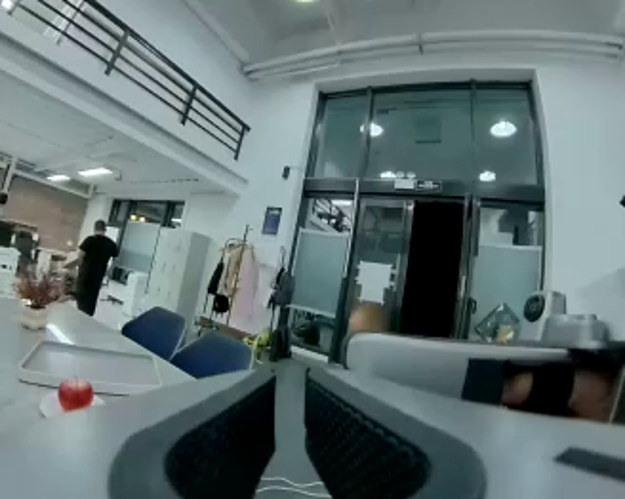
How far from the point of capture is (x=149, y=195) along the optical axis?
5.672m

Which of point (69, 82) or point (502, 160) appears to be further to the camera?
point (502, 160)

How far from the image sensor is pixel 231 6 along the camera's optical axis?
12.588 feet

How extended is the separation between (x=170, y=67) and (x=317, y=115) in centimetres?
253.3

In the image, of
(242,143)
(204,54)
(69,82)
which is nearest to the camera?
(69,82)

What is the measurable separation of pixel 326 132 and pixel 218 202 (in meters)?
2.288

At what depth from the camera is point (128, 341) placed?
102.1 centimetres

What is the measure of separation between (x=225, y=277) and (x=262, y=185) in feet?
5.449

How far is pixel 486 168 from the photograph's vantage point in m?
3.670

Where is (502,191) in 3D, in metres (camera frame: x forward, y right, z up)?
(3.529, 2.580, 0.761)

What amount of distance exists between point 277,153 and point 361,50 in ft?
7.081

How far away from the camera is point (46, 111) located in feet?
8.310

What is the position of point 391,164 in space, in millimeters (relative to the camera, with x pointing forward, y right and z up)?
(4212, 1209, 1277)

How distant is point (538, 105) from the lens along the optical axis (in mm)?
3273

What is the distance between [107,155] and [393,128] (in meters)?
4.627

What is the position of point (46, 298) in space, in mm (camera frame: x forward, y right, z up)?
(823, -986, -196)

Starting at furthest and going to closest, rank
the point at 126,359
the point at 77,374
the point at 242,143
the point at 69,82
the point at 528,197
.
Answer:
the point at 242,143 → the point at 528,197 → the point at 69,82 → the point at 126,359 → the point at 77,374

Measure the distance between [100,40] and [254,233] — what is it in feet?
11.043

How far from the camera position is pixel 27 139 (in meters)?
3.262

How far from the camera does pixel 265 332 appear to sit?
382.9 cm

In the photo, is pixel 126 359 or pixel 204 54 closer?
pixel 126 359

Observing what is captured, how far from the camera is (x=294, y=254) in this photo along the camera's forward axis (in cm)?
453.0

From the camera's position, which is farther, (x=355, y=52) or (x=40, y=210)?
(x=40, y=210)
